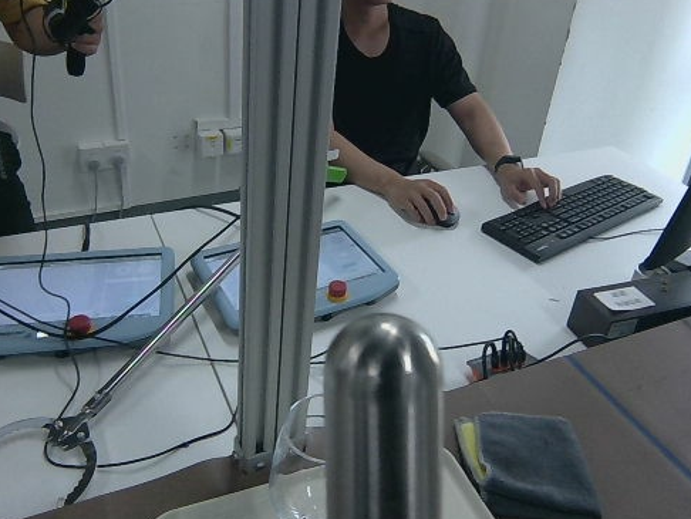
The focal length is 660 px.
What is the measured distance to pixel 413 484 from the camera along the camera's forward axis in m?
0.123

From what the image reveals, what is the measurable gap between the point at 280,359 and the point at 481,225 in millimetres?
806

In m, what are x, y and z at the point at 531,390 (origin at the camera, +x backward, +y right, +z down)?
(-0.786, 0.218, 0.153)

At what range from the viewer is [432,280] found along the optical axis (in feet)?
3.723

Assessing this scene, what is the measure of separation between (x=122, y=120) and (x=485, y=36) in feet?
4.417

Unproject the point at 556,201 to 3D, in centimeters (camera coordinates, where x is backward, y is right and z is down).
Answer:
(-137.0, 43.7, -12.1)

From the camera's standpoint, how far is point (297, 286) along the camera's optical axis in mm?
557

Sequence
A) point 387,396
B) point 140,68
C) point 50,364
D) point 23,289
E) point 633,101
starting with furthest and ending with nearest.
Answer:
point 633,101, point 140,68, point 23,289, point 50,364, point 387,396

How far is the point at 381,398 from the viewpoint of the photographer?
12.1cm

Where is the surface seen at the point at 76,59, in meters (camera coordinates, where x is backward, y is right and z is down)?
(-1.126, -0.466, -0.347)

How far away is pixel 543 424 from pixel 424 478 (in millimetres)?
645

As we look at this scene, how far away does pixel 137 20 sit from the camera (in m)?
2.172

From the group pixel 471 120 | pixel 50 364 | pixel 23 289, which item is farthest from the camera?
pixel 471 120

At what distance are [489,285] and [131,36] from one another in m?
1.636

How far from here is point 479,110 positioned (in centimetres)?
158.1

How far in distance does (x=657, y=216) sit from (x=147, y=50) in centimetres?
170.3

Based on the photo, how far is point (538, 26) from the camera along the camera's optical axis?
7.275ft

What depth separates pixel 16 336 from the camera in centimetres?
91.1

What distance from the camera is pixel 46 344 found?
2.958ft

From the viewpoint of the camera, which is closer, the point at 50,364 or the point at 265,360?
the point at 265,360

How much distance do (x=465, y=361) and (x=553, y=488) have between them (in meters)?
0.323

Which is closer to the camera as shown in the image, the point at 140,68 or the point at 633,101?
the point at 140,68

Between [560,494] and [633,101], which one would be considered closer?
[560,494]
